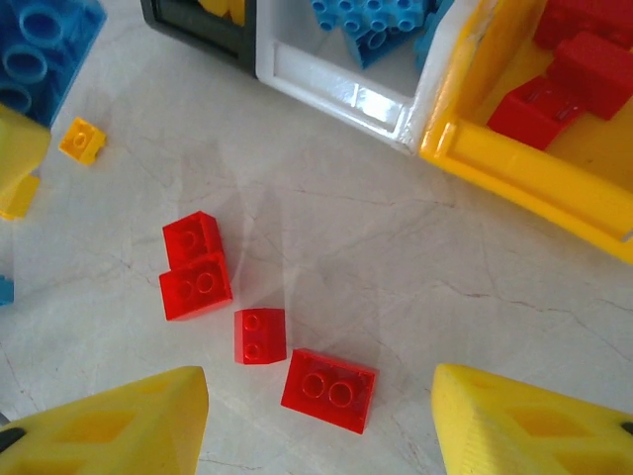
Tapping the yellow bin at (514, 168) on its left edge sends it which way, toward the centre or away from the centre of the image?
away from the centre
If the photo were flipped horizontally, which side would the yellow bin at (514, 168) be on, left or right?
left
